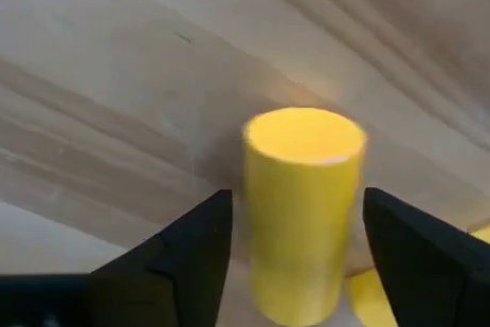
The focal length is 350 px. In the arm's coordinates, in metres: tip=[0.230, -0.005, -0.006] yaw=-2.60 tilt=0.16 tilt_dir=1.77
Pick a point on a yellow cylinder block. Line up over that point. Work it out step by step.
Yellow cylinder block: at (303, 206)
Going straight down, the gripper lands at: (303, 202)
Gap right in the picture ≈ -0.002 m
Gap up in the picture ≈ 0.013 m
Picture right, in the arm's axes = (cos(yaw), sin(yaw)) = (cos(-2.60), sin(-2.60)) = (-0.857, -0.516)
Picture up, in the arm's axes = (-sin(yaw), cos(yaw)) = (0.516, -0.857)
Move = gap right * picture right + gap up * picture up = -0.002 * (-0.857, -0.516) + 0.013 * (0.516, -0.857) = (0.008, -0.010) m
Goal = tip + move = (0.230, -0.005) + (0.008, -0.010) = (0.238, -0.015) m
Distance to move = sqrt(0.008^2 + (-0.010)^2) = 0.013 m
Already lined up (within 0.02 m)? 0.013 < 0.02, so yes
